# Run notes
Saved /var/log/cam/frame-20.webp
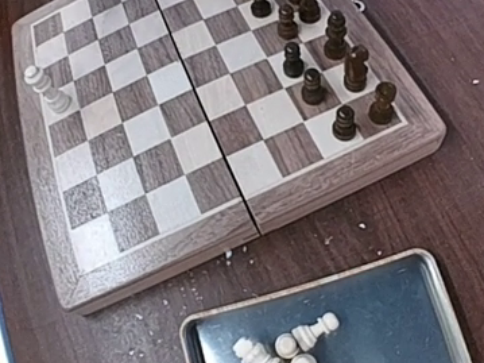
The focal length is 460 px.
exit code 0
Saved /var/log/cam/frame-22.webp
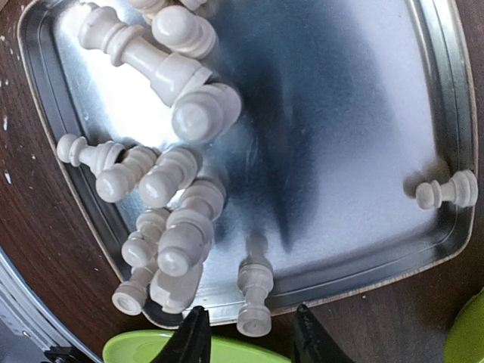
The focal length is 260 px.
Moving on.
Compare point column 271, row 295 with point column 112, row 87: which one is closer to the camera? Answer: Point column 112, row 87.
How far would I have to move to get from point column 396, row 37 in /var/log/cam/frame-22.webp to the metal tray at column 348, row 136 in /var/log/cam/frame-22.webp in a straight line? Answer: 45 mm.
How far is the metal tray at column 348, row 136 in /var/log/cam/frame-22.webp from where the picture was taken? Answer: 92 mm.
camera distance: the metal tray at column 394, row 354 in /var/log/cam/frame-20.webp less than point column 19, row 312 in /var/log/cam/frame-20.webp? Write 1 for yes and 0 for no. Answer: 1
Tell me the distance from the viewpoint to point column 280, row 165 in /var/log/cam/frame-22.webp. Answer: 97 mm.
